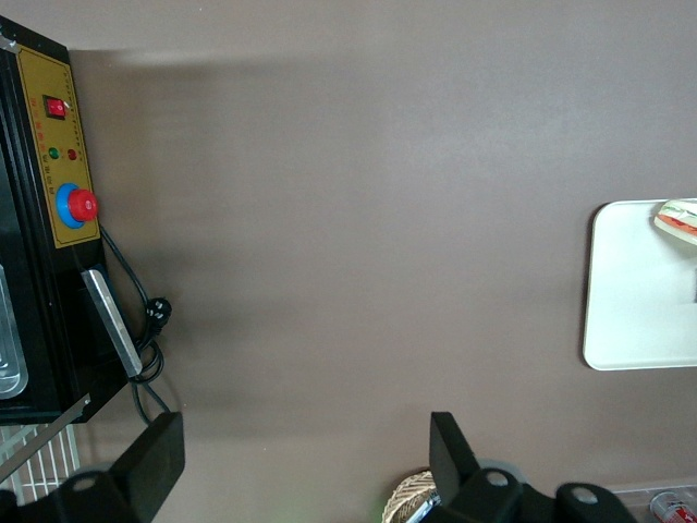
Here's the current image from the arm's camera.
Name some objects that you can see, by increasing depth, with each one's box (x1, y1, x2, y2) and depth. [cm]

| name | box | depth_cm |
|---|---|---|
| clear plastic container | [0, 265, 28, 400] | 47.0 |
| white tray | [584, 199, 697, 370] | 62.9 |
| wicker basket | [382, 471, 438, 523] | 64.5 |
| white wire rack | [0, 396, 89, 504] | 65.1 |

